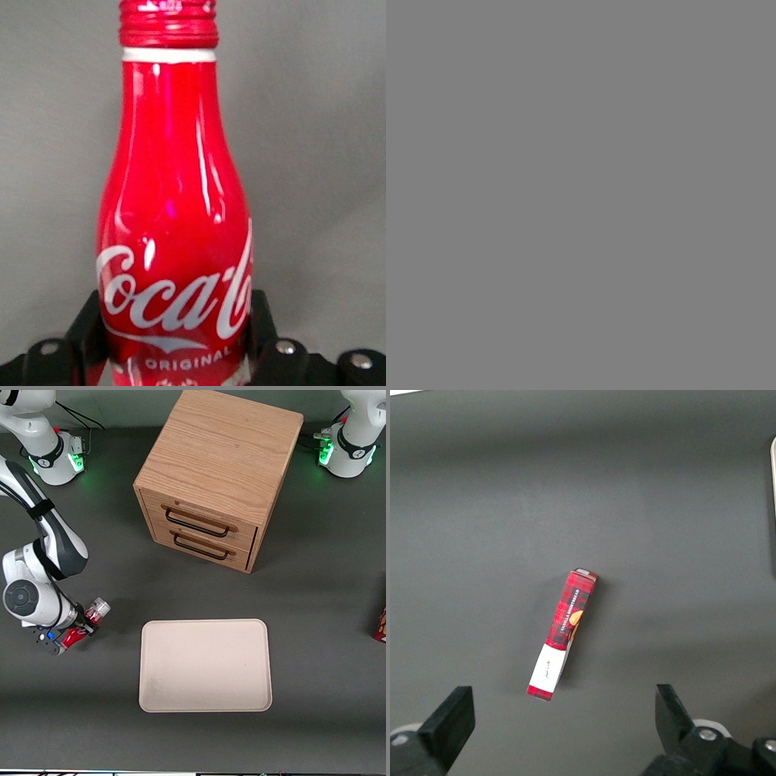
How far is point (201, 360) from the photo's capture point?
4.69 inches

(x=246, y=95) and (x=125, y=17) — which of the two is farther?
(x=246, y=95)

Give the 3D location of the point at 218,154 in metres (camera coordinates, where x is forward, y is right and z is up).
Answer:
(0.113, 0.007, 0.011)

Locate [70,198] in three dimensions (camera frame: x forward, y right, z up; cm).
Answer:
(22.5, -6.6, -0.3)

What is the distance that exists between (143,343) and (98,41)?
0.151 meters

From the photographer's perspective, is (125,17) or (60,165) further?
(60,165)

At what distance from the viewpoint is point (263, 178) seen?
22.4cm

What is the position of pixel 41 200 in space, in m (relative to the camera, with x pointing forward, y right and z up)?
(0.224, -0.082, -0.004)

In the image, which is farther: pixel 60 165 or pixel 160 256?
pixel 60 165

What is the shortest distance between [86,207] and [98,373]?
0.108 m

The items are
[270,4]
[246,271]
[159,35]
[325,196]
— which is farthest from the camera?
[325,196]

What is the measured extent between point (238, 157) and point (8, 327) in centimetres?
16.4

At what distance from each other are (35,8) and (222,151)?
144mm

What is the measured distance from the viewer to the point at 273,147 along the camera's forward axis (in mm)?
220

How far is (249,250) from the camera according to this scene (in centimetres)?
12.6

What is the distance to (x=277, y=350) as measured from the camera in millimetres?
107

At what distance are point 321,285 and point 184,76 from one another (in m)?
0.179

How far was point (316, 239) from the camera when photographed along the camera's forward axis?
0.235 m

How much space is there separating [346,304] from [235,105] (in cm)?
13.5

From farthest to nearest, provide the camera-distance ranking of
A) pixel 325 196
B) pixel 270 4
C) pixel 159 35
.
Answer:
pixel 325 196 > pixel 270 4 > pixel 159 35

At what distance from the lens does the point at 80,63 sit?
0.678ft

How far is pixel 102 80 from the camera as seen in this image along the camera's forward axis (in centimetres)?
20.9

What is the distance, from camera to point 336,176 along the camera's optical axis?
8.87 inches
